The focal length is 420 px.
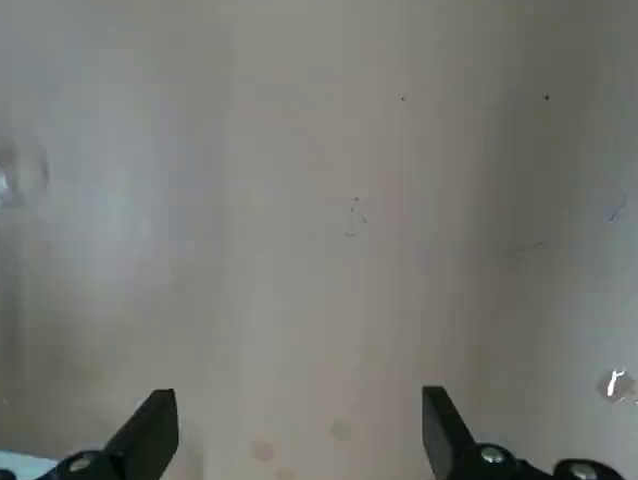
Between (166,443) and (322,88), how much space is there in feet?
0.861

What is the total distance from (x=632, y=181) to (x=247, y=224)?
0.291 m

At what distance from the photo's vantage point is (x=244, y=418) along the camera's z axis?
370 millimetres

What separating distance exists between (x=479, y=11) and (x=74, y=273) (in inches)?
15.20

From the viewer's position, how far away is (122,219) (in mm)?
354

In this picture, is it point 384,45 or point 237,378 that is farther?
point 237,378

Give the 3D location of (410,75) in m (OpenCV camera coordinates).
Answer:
(0.067, -0.121, 0.309)

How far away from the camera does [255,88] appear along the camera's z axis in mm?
324

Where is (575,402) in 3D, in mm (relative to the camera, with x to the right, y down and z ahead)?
(207, 131, 333)

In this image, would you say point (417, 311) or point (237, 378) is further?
point (237, 378)

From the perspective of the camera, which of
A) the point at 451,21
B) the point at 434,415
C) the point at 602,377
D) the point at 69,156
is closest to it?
the point at 434,415

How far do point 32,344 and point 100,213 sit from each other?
0.143 meters

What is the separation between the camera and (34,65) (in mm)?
342

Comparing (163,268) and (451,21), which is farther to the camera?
(163,268)

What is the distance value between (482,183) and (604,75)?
111 millimetres

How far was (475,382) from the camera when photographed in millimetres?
340

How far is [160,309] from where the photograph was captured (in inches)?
14.29

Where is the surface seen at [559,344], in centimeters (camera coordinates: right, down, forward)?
(19.0, 8.3, 32.7)

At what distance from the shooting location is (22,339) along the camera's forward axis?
384 mm

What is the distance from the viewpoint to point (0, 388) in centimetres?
39.5

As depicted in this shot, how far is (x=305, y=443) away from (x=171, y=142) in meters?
0.280

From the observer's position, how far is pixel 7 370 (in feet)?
1.284

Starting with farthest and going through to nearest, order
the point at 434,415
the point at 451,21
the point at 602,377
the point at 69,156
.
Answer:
1. the point at 69,156
2. the point at 602,377
3. the point at 451,21
4. the point at 434,415
